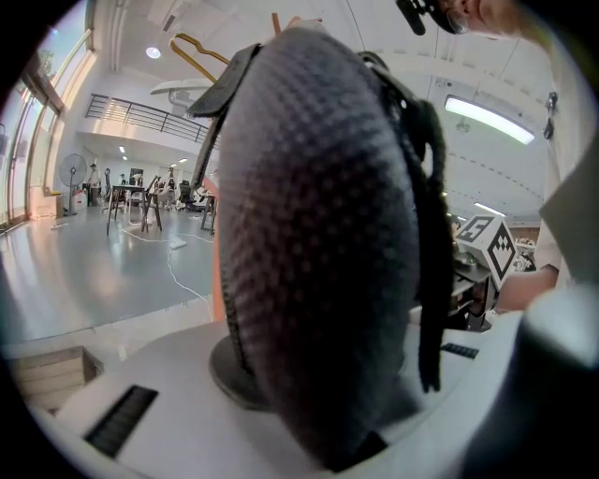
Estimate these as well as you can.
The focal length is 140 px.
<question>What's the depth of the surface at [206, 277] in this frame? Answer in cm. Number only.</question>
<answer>114.4</answer>
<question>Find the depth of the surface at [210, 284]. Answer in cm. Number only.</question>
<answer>105.9</answer>
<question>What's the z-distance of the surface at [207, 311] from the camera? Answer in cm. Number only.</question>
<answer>90.7</answer>
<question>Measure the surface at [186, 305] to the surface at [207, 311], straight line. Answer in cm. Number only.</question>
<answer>17.7</answer>
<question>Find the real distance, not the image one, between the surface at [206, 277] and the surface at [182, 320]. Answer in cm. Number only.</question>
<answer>46.6</answer>
